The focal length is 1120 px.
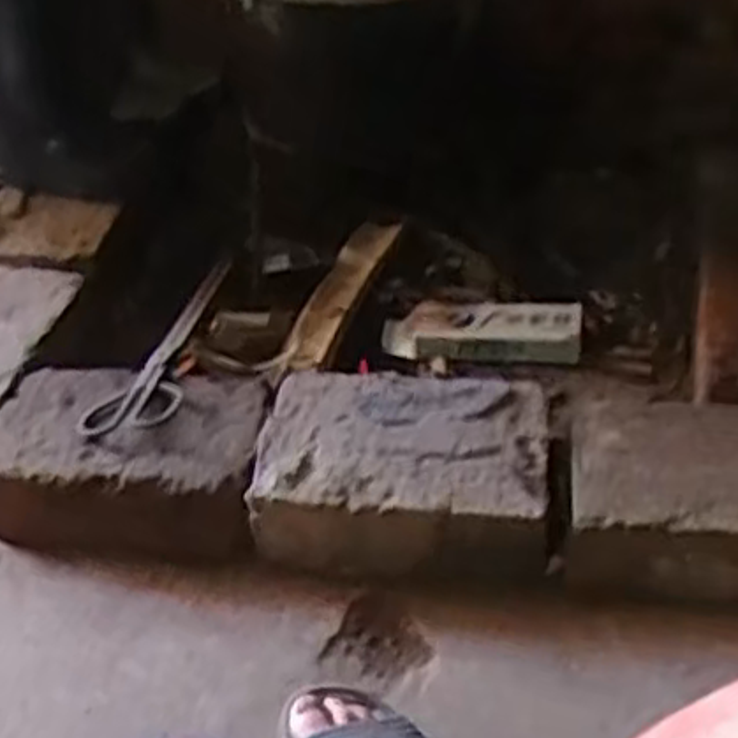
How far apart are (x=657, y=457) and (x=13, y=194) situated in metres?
0.98

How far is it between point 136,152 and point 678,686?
1121 millimetres

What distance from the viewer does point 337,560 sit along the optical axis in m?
1.04

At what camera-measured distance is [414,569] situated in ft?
3.41

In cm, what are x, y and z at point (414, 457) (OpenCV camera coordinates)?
(4.2, 8.2, 105.1)

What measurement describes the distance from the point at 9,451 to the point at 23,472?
3.9cm

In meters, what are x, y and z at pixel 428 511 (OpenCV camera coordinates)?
(0.053, 0.126, 1.003)

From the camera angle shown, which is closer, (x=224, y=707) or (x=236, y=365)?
(x=224, y=707)

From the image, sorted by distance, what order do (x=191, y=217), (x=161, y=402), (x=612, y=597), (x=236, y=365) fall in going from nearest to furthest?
(x=612, y=597) → (x=161, y=402) → (x=236, y=365) → (x=191, y=217)

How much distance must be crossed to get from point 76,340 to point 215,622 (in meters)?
0.55

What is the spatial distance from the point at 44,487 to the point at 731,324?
73.2 cm

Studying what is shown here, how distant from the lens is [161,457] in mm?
1076

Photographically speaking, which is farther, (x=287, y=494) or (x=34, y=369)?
(x=34, y=369)

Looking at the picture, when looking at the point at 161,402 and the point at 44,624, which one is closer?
the point at 44,624

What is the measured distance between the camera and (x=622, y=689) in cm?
93.7

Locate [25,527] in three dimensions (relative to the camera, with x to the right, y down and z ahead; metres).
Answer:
(-0.337, 0.156, 1.095)

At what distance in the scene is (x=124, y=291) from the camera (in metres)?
1.48

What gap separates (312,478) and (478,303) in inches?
18.71

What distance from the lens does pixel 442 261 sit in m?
1.48

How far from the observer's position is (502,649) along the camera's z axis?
97.6cm

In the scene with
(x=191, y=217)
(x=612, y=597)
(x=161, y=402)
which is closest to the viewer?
(x=612, y=597)

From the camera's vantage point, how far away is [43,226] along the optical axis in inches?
58.77

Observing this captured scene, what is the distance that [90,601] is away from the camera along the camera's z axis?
104.1 centimetres
